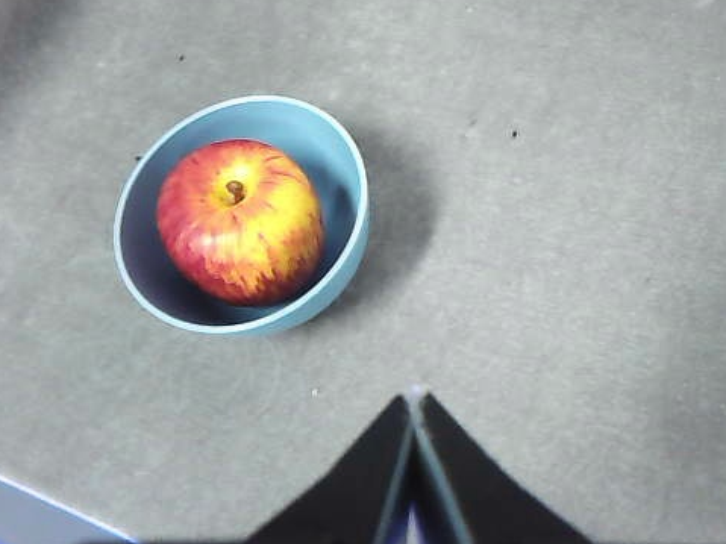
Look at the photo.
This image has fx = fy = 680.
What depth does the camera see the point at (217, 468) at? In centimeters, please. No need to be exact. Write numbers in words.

Thirty-three centimetres.

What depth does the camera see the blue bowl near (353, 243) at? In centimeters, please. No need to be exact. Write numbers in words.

Thirty centimetres.

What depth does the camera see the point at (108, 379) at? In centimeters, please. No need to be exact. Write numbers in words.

Thirty-six centimetres.

